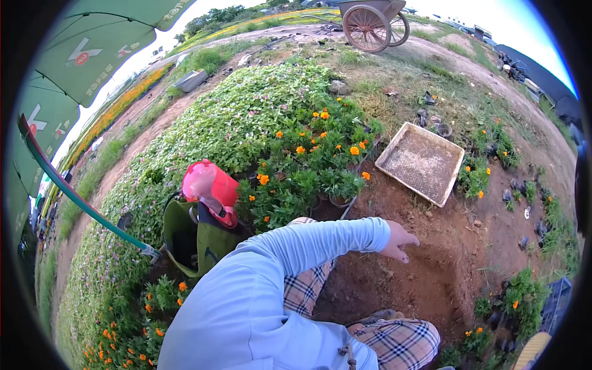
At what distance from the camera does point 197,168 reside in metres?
0.85

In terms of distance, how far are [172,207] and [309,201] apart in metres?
0.65

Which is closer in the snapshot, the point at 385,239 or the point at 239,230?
the point at 385,239

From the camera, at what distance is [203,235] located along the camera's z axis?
66.8 cm

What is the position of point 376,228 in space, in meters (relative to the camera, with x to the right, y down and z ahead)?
(0.135, 0.068, 0.309)

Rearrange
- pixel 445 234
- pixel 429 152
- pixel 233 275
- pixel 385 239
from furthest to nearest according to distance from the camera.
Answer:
pixel 429 152
pixel 445 234
pixel 385 239
pixel 233 275

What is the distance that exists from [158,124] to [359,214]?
2.67 meters

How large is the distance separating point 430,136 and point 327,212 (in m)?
0.80

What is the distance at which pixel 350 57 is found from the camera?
62.37 inches

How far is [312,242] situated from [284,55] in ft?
8.29

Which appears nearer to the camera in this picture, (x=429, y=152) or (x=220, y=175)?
(x=220, y=175)

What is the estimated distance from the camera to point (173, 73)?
4.21m

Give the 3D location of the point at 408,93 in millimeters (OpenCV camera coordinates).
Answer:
(905, -804, 1234)

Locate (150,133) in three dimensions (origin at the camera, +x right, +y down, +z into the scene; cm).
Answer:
(-213.5, -81.3, 201.3)

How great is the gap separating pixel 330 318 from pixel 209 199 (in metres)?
0.79

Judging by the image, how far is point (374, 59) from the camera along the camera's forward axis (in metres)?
1.63

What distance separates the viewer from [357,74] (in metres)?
1.45

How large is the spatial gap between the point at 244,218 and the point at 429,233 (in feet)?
2.60

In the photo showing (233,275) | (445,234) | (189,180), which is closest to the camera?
(233,275)

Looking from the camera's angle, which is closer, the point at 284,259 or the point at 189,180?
the point at 284,259

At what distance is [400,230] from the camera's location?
1.081 feet

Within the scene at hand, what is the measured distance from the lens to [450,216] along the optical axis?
0.73 m

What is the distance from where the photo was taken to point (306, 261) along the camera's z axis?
31.5 centimetres
